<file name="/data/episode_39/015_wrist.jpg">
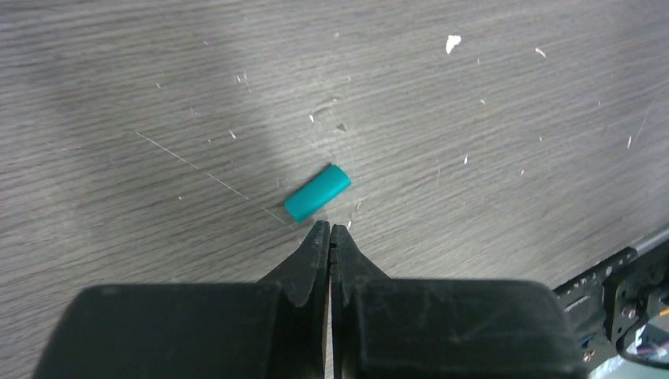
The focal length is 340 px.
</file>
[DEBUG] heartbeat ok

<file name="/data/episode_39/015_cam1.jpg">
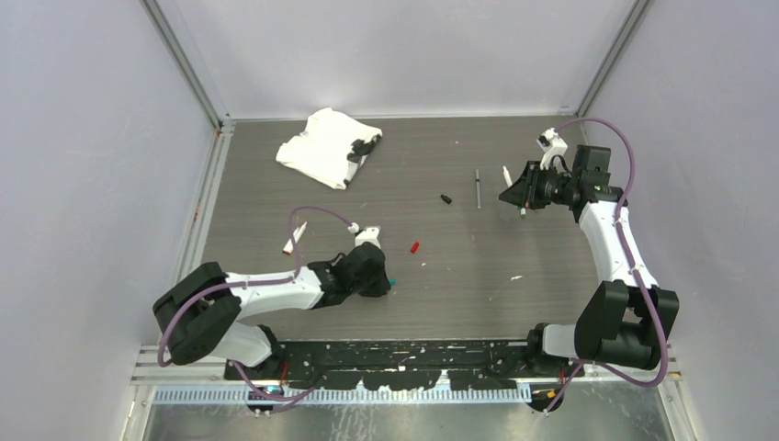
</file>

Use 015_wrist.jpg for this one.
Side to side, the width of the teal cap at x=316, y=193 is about 1.2 centimeters.
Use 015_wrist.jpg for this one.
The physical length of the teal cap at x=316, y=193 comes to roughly 3.1 centimeters.
